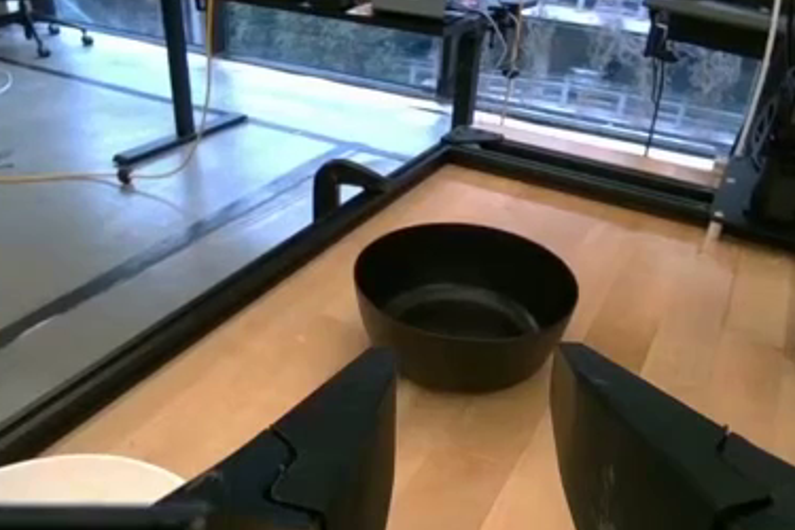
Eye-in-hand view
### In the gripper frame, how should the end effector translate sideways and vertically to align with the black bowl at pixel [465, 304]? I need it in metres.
Move the gripper 0.028 metres right and 0.165 metres down.

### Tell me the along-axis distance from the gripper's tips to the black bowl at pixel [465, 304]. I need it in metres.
The black bowl at pixel [465, 304]: 0.407 metres.

